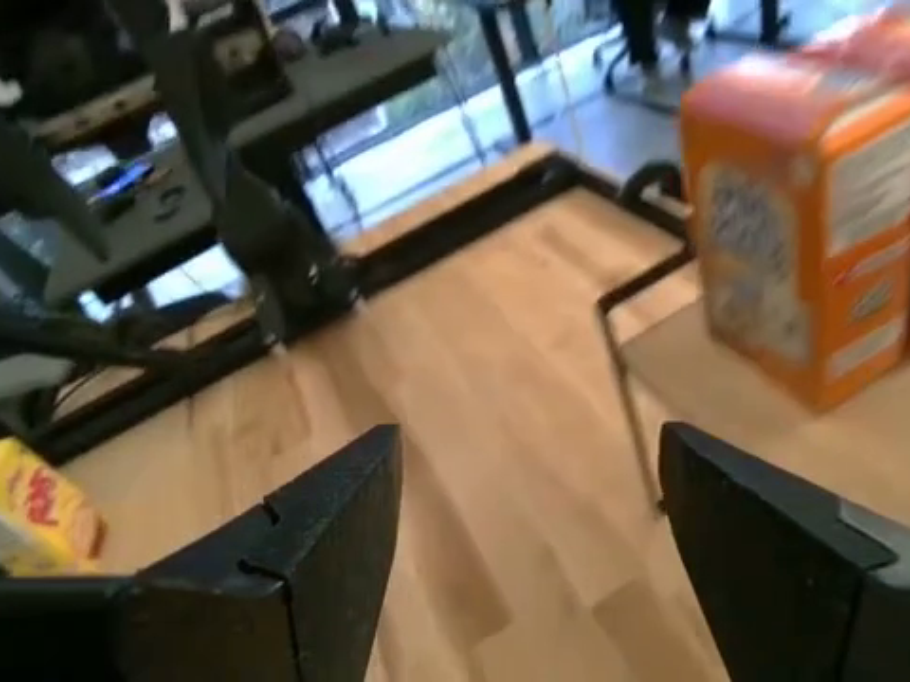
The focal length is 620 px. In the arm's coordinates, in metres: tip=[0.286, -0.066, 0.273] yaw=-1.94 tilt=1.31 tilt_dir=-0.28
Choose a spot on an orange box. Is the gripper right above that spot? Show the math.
Orange box: pixel (802, 129)
Going straight down, the gripper lands: below the image
Gap right in the image ≈ 0.089 m
Gap up in the image ≈ 0.113 m
Image right, in the arm's axes = (cos(yaw), sin(yaw)) = (cos(-1.94), sin(-1.94)) = (-0.361, -0.933)
Image up, in the arm's axes = (-sin(yaw), cos(yaw)) = (0.933, -0.361)
Move = gap right × image right + gap up × image up = 0.089 × (-0.361, -0.933) + 0.113 × (0.933, -0.361) = (0.073, -0.124) m
New position = tip + move = (0.286, -0.066) + (0.073, -0.124) = (0.359, -0.190) m
Distance to move = √(0.073² + (-0.124)²) = 0.144 m
Lined up (within 0.02 m)? 0.144 ≥ 0.02, so no
